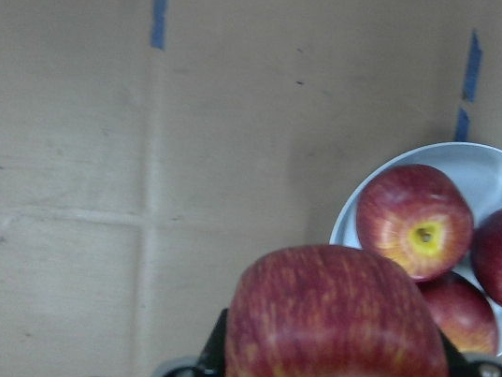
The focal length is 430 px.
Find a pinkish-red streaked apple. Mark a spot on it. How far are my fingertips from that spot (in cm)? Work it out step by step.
Where the fingertips would meet: pixel (321, 329), depth: about 16.0 cm
Pinkish-red streaked apple: pixel (414, 218), depth: about 27.2 cm
Forward = object depth - fingertip depth = 27.2 - 16.0 = 11.2 cm
Right of the fingertips: about 6.7 cm
Down from the fingertips: about -2.9 cm
Straight-line distance = sqrt(forward^2 + right^2 + down^2) = sqrt(11.2^2 + 6.7^2 + (-2.9)^2) = 13.4 cm
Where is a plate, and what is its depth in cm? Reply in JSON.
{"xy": [494, 180], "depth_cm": 33.5}
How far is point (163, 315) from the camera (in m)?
0.36
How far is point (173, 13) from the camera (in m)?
0.32
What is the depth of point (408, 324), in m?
0.13
